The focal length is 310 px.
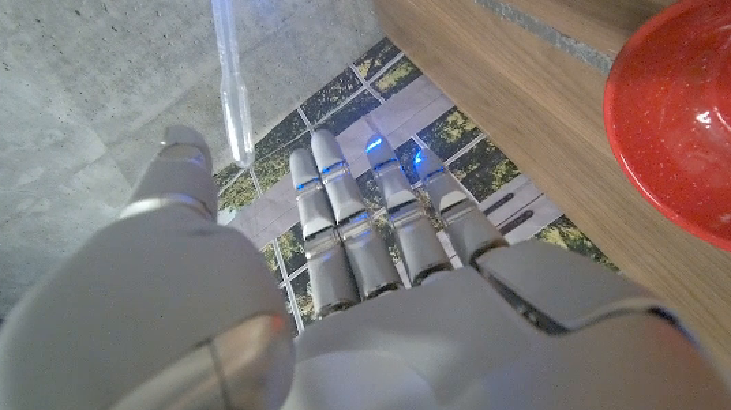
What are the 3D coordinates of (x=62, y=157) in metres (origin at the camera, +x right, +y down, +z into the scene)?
(-0.767, -0.108, 0.810)

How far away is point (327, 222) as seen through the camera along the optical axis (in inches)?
5.10

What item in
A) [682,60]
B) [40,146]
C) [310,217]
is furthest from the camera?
[40,146]

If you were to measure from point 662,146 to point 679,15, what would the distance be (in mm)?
98

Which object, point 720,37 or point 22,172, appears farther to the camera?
point 22,172

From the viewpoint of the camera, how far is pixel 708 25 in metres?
0.18

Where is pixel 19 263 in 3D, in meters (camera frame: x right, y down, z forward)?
(-1.025, 0.163, 0.940)

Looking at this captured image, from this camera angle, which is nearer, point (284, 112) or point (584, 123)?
point (584, 123)

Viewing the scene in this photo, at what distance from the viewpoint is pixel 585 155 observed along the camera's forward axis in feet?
1.22

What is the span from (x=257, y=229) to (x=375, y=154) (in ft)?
2.17

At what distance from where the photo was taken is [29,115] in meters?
0.73

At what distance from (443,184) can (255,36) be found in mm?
837

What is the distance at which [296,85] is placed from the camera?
3.041 ft

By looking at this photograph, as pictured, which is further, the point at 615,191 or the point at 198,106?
the point at 198,106

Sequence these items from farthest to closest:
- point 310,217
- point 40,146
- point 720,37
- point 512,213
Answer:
1. point 40,146
2. point 512,213
3. point 720,37
4. point 310,217

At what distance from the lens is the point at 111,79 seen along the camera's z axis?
0.75 metres

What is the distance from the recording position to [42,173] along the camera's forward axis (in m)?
0.81

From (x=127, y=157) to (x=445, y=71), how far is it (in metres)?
0.86

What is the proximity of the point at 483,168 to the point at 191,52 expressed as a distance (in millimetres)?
733

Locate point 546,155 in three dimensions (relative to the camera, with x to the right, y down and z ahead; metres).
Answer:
(0.272, -0.067, 0.453)

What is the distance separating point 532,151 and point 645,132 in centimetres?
24.9

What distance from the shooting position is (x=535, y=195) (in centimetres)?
51.9

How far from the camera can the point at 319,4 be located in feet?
2.71
